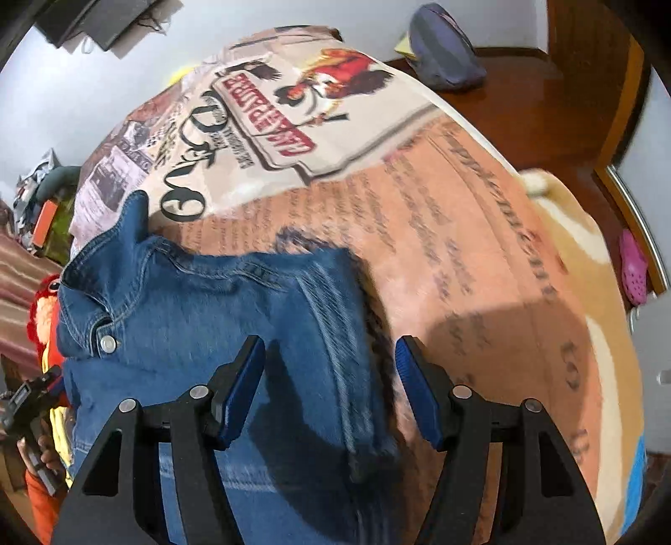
Prompt: depth of the spot at pixel (x=164, y=274)
Measure in centimeters.
Response: 16.8

Prompt: Tell me how far into the scene the spot at pixel (x=192, y=307) sits, measured from the camera. Measure in centimeters.
Response: 17.0

Prompt: What is the distance between the camera and the spot at pixel (x=131, y=320)? Measure in centimeters.
Response: 17.5

Prompt: For this image, is the spot at pixel (x=375, y=220) less than 30 centimeters away from the camera? Reply YES or NO.
Response: YES.

Prompt: What distance is the spot at pixel (x=545, y=329) from the camera at? Measure in centimeters.
Response: 8.4

